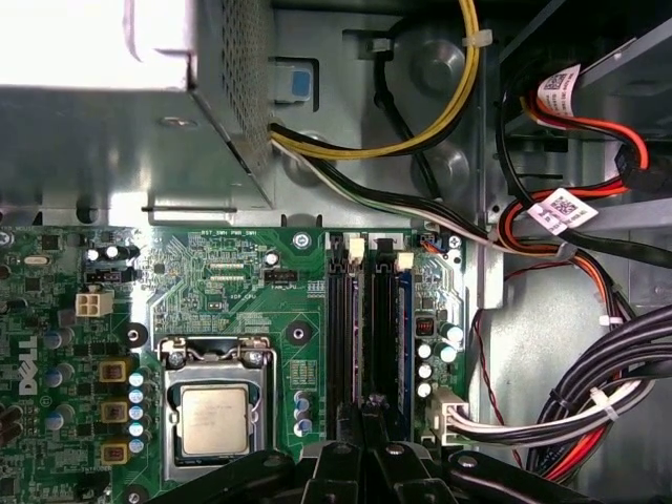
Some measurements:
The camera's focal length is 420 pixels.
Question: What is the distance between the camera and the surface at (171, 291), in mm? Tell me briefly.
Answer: Approximately 192 mm.

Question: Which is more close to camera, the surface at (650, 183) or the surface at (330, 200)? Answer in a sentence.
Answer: I'd say the surface at (650, 183).

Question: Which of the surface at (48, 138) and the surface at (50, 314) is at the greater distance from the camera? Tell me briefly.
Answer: the surface at (50, 314)

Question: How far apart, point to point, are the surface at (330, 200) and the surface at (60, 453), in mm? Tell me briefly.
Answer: Somewhere around 172 mm.

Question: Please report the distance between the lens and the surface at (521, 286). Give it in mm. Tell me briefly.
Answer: Roughly 222 mm from the viewpoint.

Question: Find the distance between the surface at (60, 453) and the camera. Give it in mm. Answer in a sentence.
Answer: It's 188 mm away.

